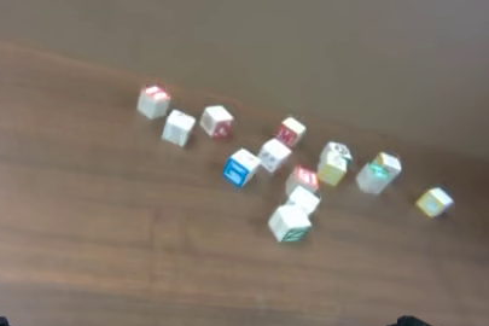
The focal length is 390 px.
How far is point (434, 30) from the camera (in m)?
0.593
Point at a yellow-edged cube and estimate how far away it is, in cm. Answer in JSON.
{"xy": [436, 202], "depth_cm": 57.2}
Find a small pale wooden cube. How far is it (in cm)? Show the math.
Position in the image: (274, 151)
Endpoints: (262, 165), (283, 144)
Size in pixels = √((283 − 262)² + (165 − 144)²) = 30 px
Physical size ≈ 4.0 cm
Distance = focal length × physical size / size in pixels = 390 × 4.0 / 30 = 52.0 cm
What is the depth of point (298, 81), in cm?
64.2
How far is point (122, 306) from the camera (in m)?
0.329
